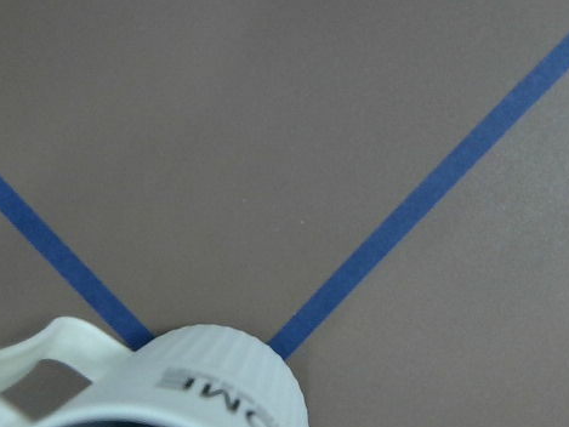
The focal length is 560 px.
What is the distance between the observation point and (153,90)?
225 millimetres

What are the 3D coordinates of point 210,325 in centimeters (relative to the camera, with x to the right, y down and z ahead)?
(-2.9, 4.4, 22.0)

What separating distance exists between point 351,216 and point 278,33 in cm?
7.9

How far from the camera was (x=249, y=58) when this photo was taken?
22.6 cm

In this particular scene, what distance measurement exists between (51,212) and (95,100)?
4.9 centimetres

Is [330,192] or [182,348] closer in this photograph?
[182,348]

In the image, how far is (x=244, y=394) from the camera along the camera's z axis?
6.29 inches

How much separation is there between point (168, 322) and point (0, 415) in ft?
0.261

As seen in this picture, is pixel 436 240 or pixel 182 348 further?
pixel 436 240

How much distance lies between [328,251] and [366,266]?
0.016 metres

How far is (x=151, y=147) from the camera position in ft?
0.736

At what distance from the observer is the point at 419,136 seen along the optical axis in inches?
8.91

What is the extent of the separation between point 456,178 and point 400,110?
1.37 inches

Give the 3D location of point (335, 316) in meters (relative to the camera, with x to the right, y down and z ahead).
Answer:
(0.020, 0.041, 0.224)

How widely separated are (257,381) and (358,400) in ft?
0.210

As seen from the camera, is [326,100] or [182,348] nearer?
[182,348]

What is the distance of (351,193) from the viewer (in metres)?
0.225

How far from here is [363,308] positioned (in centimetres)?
22.4

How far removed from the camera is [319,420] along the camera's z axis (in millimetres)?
222

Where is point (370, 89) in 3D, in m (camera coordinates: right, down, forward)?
(0.034, -0.050, 0.227)

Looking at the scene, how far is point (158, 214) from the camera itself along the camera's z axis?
0.733ft
